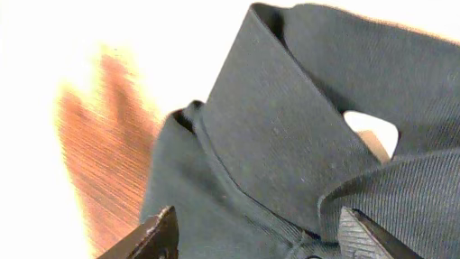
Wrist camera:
- If the jaws kept going straight ahead, would they pass within 3 centimetres of the fabric @ [263, 162]? (Y/N)
- Y
- Camera-to-fabric @ [263, 162] range? (in centimetres) A rough figure will do. Spell it out.
- Fifteen centimetres
